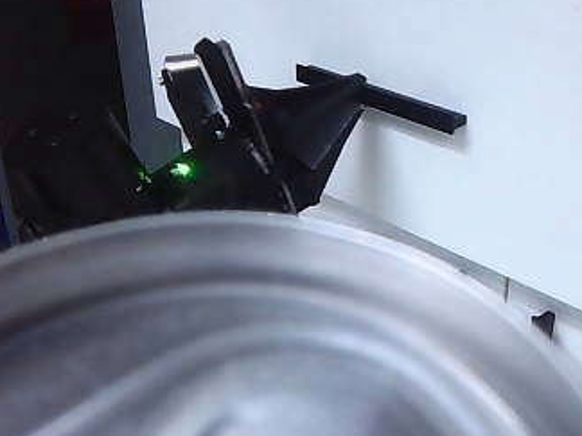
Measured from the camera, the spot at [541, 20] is nineteen inches away.
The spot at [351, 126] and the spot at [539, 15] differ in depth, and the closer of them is the spot at [539, 15].
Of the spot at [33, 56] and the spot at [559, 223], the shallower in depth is the spot at [559, 223].
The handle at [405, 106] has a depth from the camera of twenty-two inches.
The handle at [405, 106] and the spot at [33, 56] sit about sixty-three inches from each other.
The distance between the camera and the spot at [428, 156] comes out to twenty-three inches.
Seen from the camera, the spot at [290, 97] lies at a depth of twenty-one inches.
